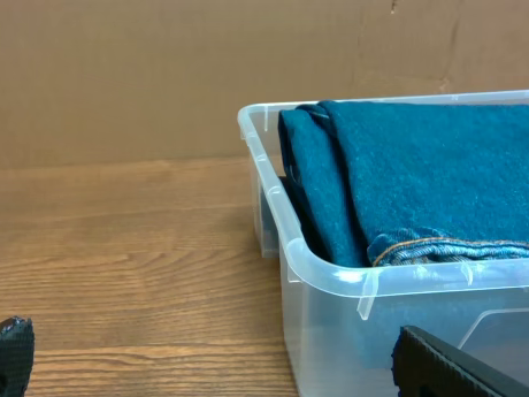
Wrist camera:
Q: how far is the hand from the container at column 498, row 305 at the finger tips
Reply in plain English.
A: Distance from the claw tips to the container at column 498, row 305 is estimated at 16.2 cm.
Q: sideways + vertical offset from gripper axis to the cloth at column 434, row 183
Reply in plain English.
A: In the gripper frame, pointing the fingers straight at the cloth at column 434, row 183 calls for a shift of 14.8 cm right and 2.2 cm down.
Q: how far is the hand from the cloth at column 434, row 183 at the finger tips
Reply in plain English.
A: Distance from the claw tips to the cloth at column 434, row 183 is estimated at 21.9 cm.
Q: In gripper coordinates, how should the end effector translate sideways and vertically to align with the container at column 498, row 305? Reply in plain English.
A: To center the container at column 498, row 305 on the tool axis, the gripper moves 13.9 cm right and 4.8 cm down.
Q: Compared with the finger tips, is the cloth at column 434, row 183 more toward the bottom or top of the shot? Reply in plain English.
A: The cloth at column 434, row 183 is closer to the top edge than the finger tips.
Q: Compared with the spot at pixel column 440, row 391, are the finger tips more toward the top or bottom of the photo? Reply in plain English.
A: The finger tips are nearer the top of the photo than the spot at pixel column 440, row 391.
